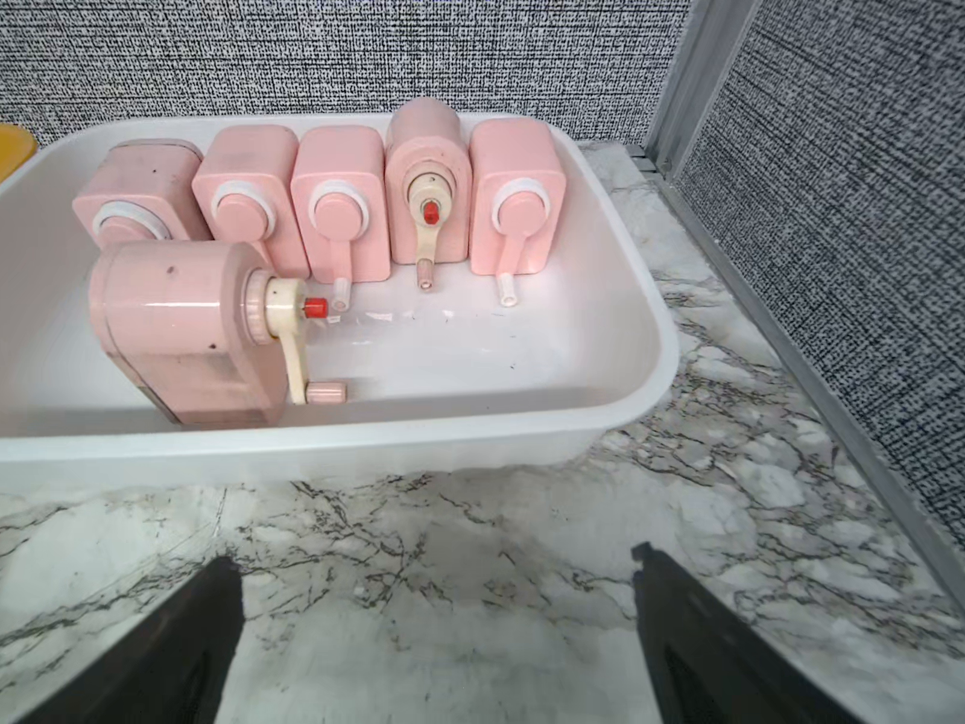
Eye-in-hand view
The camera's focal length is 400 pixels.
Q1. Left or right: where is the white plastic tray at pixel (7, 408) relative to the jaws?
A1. Left

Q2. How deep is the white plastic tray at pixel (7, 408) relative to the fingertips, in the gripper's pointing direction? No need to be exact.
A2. 0.12 metres

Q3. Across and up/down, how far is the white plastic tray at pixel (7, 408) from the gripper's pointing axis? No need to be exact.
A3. 0.23 metres to the left and 0.04 metres down

